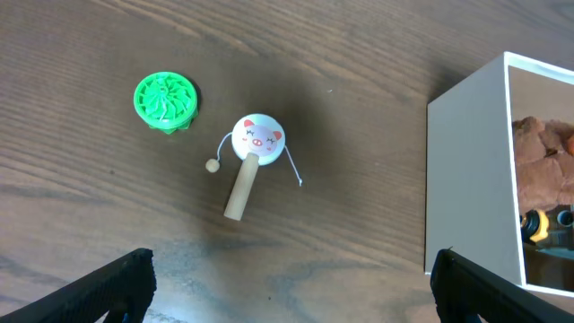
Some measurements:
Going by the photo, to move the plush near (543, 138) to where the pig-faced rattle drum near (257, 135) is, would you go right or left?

left

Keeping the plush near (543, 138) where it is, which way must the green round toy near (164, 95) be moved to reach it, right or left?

right

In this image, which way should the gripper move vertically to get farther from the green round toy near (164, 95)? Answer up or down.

down

